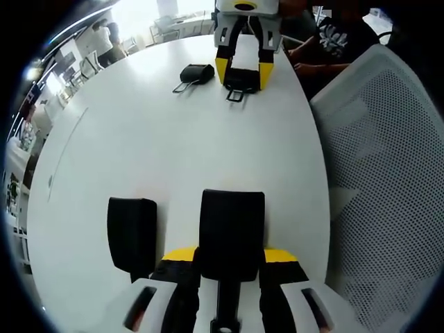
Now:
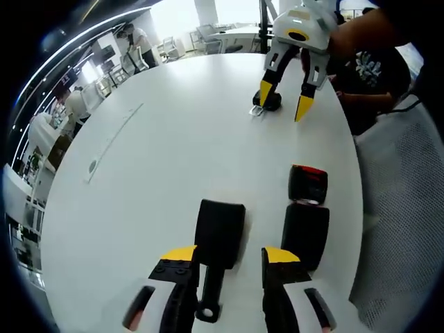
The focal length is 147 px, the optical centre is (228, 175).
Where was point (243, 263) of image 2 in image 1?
hidden
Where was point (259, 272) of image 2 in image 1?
hidden
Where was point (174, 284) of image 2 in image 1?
on the gripper
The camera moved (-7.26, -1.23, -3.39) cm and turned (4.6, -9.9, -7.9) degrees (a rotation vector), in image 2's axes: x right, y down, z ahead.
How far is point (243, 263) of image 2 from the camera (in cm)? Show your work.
In image 1: hidden, so can't triangulate
Depth ≈ 15.3 cm
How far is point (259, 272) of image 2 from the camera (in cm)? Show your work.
In image 1: hidden, so can't triangulate
Depth ≈ 14.5 cm
